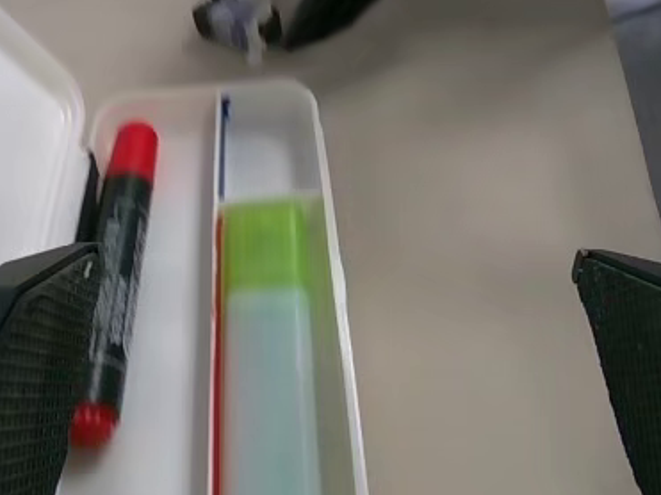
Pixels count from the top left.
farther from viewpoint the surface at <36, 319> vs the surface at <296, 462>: the surface at <296, 462>
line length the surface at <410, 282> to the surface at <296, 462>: 6.6 centimeters
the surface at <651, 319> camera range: 8.6 centimeters
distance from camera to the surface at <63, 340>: 8.7 centimeters
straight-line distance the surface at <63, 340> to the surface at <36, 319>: 1.0 centimeters
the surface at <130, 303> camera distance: 21.0 centimeters
